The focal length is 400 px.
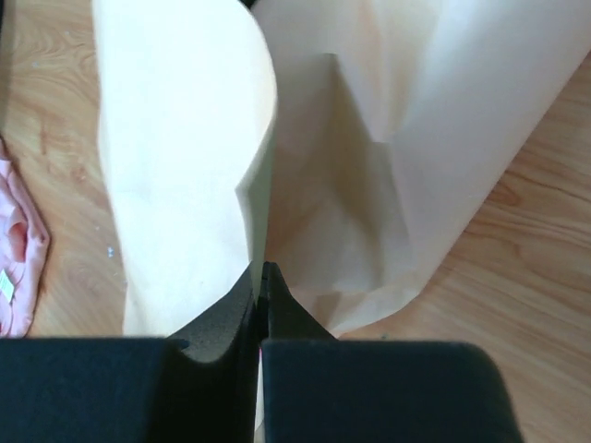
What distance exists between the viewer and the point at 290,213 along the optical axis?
0.594 feet

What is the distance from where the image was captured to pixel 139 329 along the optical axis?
301mm

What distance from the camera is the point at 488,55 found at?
0.454 ft

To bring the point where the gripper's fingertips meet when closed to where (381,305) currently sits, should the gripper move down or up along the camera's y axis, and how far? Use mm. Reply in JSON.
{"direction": "down", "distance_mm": 20}

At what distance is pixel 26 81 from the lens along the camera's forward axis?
1.390ft

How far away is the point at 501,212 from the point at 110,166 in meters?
0.249

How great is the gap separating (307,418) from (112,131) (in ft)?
0.927

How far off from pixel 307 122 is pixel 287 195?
0.110 ft

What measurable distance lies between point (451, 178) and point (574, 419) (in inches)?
3.89

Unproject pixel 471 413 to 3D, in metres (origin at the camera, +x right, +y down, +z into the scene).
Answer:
(0.013, 0.014, 0.030)

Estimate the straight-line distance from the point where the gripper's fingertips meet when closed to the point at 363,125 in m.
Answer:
0.074

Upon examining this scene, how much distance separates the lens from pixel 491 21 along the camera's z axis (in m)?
0.134

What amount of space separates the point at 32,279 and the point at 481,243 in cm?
46.9

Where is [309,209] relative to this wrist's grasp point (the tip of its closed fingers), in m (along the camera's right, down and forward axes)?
(0.018, -0.024, 0.034)

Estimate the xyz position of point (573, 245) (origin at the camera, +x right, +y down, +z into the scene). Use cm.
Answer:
(9.9, 0.8, 14.3)

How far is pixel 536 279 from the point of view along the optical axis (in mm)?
151

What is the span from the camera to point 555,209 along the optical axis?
0.146m

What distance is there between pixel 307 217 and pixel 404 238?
4.4 cm

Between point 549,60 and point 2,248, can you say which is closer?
point 549,60

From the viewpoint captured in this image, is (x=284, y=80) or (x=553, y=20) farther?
(x=284, y=80)

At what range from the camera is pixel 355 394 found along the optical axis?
3.1 centimetres

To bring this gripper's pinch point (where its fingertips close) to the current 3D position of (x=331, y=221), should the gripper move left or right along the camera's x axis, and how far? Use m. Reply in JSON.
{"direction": "right", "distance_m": 0.028}

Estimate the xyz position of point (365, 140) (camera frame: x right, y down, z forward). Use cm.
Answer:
(2.9, -3.4, 16.7)

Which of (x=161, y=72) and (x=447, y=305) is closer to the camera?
(x=447, y=305)

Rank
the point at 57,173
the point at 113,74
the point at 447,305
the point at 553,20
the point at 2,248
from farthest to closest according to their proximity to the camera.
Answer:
the point at 2,248
the point at 57,173
the point at 113,74
the point at 447,305
the point at 553,20

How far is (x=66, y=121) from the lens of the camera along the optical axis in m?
0.375

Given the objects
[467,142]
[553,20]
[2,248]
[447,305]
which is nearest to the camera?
[553,20]
